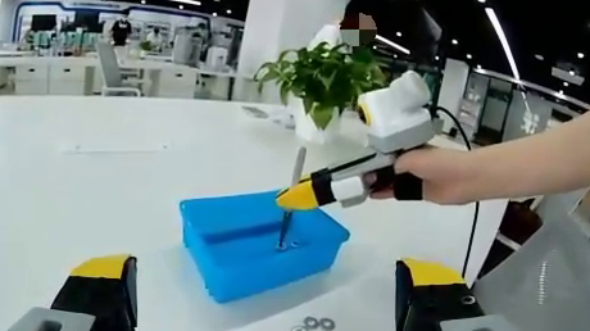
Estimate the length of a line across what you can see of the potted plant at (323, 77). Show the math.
Physical span: about 29.0 cm
Endpoints: (288, 107), (358, 48)
Span in pixels = sqrt((358 - 288)^2 + (107 - 48)^2) = 92 px
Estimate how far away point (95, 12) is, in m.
4.132
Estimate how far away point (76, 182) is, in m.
0.352
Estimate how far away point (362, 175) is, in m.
0.253
